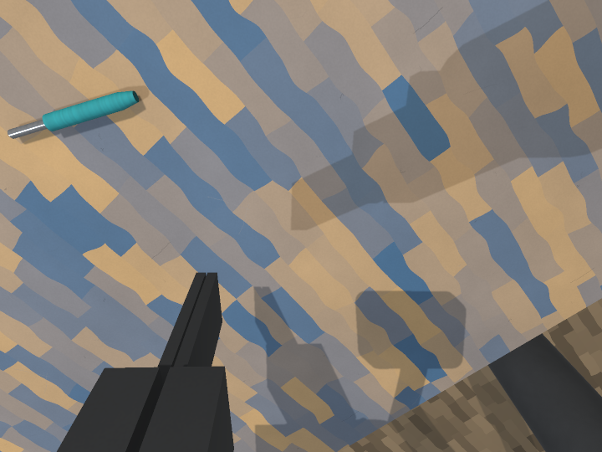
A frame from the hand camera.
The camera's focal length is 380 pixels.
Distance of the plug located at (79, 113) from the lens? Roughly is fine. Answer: The depth of the plug located at (79, 113) is 154 mm.
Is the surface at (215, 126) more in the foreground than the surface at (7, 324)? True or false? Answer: true
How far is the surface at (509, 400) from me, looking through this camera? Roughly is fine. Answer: The picture puts the surface at (509, 400) at a depth of 1283 mm.
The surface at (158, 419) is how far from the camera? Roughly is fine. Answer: Measured from the camera, the surface at (158, 419) is 81 mm away.
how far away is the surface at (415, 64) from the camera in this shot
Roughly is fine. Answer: The distance between the lens and the surface at (415, 64) is 159 mm.
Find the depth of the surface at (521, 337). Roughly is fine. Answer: Relative to the camera, the surface at (521, 337) sits at a depth of 221 mm.
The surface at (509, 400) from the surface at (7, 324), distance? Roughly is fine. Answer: Measured point to point, the surface at (509, 400) and the surface at (7, 324) are 1488 mm apart.
